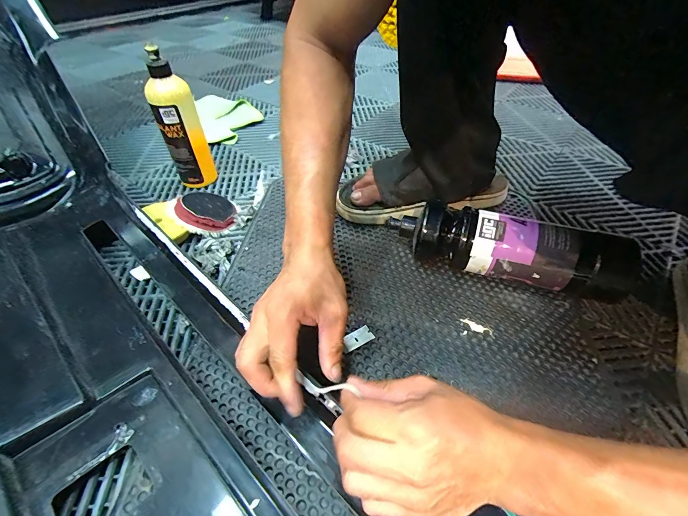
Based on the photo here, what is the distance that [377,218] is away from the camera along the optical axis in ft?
1.65

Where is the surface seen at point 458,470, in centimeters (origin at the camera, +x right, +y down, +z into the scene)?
(7.3, 13.5, 21.0)

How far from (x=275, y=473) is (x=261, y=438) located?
0.109 feet

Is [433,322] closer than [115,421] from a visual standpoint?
No

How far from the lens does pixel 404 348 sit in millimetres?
368

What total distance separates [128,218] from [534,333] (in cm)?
56.5

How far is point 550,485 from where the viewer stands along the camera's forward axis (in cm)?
20.5

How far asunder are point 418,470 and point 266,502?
149mm

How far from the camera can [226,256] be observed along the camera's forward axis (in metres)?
0.47

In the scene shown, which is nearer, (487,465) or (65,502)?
(487,465)

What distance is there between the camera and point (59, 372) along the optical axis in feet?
1.07

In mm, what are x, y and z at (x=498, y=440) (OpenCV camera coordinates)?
(104, 123, 222)

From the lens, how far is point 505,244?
37.9 centimetres

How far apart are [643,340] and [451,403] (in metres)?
0.31

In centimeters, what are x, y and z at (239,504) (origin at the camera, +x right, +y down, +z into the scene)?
(-8.5, 20.1, 26.8)

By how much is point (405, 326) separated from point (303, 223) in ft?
0.56

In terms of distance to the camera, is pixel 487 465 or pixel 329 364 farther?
pixel 329 364

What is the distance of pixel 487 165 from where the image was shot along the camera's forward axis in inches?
19.21

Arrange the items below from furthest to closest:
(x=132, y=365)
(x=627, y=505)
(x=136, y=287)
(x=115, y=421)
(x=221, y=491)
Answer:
1. (x=136, y=287)
2. (x=132, y=365)
3. (x=115, y=421)
4. (x=221, y=491)
5. (x=627, y=505)

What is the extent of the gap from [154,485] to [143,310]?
0.676 ft

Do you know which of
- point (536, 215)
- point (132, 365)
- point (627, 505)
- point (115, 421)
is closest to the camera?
point (627, 505)

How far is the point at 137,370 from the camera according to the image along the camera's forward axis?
0.34 m

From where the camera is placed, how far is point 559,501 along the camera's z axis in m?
0.20
